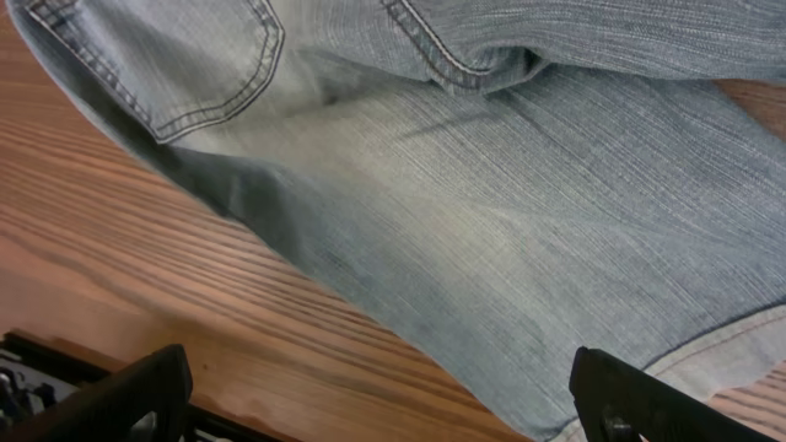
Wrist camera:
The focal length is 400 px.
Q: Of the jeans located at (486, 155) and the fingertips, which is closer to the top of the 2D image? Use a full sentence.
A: The jeans located at (486, 155) is closer to the top edge than the fingertips.
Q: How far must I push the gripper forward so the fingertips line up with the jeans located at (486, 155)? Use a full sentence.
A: Looking down the gripper's axis, the fingertips are behind the jeans by 14cm.
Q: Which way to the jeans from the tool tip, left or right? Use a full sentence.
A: With respect to the fingers, the jeans are located on the right.
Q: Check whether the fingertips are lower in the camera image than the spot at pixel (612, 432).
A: No.
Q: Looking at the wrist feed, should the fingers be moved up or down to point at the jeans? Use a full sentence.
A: Pointing the TCP at the jeans means moving it in the image up.
